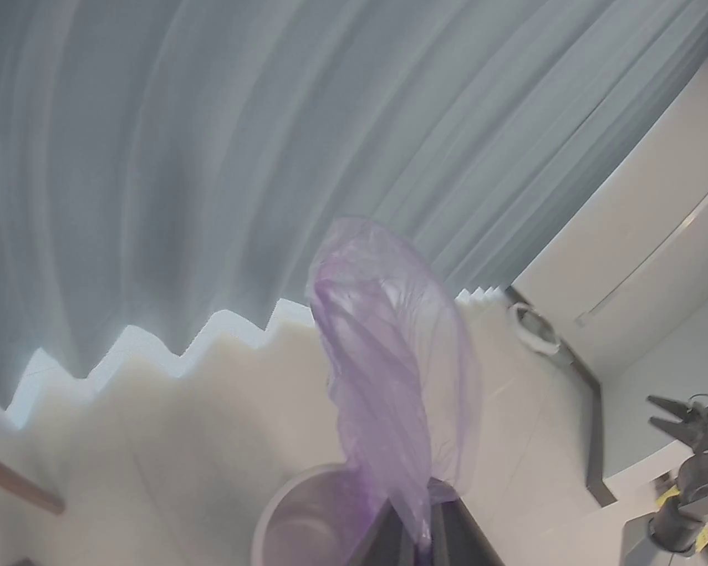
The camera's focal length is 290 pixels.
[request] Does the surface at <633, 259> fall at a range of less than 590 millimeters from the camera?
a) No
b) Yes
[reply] a
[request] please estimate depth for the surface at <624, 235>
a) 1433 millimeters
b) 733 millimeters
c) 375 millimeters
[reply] a
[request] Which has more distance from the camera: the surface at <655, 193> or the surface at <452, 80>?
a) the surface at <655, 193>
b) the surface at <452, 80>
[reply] a
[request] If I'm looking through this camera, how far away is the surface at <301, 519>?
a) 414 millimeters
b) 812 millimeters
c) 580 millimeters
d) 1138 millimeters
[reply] a
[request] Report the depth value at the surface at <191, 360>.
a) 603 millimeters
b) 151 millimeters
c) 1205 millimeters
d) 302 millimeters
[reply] a
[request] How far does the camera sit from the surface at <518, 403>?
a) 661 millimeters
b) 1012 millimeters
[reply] b
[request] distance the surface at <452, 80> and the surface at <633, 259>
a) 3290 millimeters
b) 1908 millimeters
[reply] b
